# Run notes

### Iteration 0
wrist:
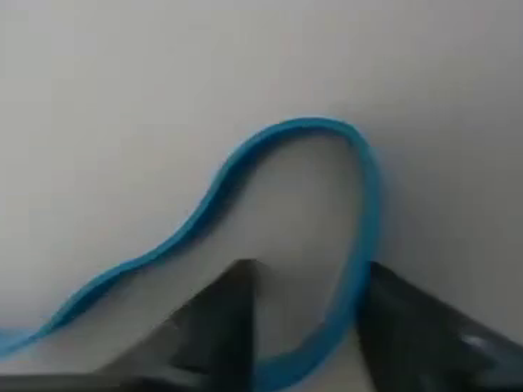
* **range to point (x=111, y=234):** 11 cm.
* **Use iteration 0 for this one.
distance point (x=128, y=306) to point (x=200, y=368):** 6 cm.

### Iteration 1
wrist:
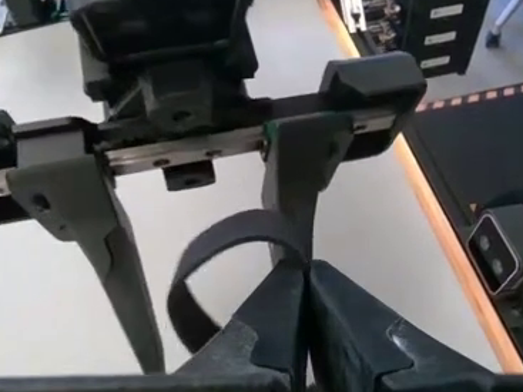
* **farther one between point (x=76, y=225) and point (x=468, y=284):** Point (x=468, y=284).
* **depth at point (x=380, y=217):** 36 cm.
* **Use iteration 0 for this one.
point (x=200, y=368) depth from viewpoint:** 6 cm.
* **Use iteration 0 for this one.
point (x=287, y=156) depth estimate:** 11 cm.
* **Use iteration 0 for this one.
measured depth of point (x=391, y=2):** 10 cm.
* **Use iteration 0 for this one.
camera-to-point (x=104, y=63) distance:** 11 cm.
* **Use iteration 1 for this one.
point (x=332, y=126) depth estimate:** 16 cm.
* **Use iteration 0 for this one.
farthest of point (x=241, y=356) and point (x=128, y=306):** Point (x=128, y=306).
